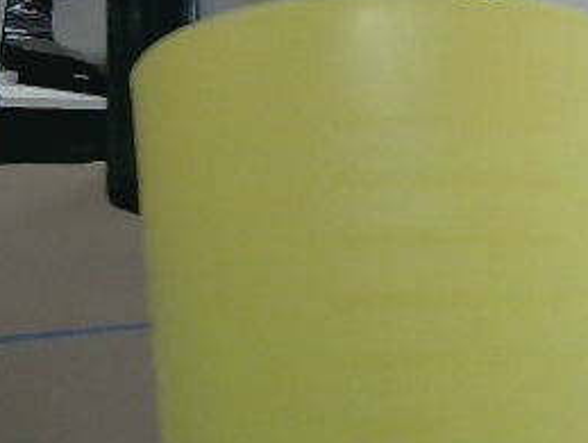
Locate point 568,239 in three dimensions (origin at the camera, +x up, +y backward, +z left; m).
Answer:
(-0.002, -0.142, -0.038)

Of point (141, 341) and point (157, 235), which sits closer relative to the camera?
point (157, 235)

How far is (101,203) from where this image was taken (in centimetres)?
125.0

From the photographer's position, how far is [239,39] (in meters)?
0.141

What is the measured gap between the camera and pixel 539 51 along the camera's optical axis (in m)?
0.139

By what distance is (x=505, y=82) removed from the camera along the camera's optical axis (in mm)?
138

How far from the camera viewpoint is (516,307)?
0.458 feet

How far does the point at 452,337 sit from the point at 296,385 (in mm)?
22

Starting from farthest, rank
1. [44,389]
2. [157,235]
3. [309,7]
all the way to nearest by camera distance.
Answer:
[44,389], [157,235], [309,7]

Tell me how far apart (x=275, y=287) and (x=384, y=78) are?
0.103 ft

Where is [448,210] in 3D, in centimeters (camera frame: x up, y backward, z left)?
(0.1, -13.7, -2.0)

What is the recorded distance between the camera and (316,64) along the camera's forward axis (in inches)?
5.39

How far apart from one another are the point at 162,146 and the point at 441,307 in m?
0.047

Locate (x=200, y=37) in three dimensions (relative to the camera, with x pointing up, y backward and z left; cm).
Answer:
(2.6, -14.6, 1.3)

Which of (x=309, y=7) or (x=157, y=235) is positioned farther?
(x=157, y=235)

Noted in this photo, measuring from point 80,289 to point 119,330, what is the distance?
0.262ft

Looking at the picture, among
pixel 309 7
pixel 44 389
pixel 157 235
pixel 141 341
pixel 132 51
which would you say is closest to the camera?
pixel 309 7

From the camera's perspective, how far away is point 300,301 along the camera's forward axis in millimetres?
140

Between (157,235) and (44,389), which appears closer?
(157,235)

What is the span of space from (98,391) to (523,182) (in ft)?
2.566

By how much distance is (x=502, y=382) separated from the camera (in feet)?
0.458

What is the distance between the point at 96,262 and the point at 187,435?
96.8 centimetres

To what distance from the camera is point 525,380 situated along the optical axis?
14.0cm
